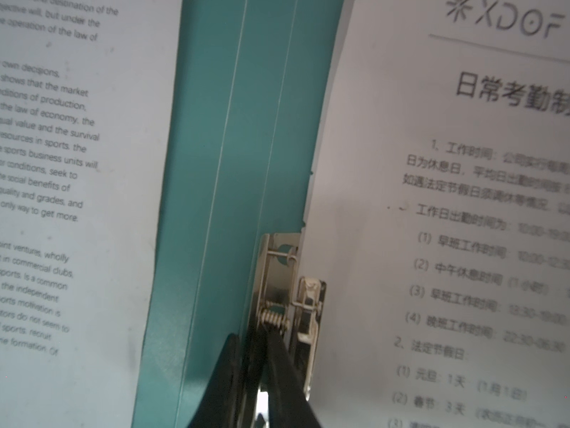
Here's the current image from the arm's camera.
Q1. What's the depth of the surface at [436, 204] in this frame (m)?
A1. Around 0.102 meters.

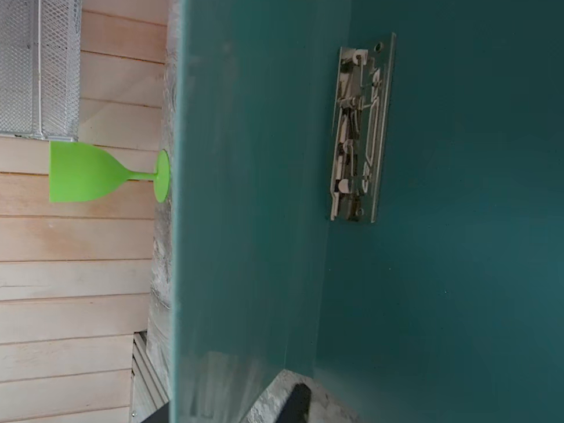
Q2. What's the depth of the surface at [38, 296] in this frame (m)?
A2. Around 0.580 meters.

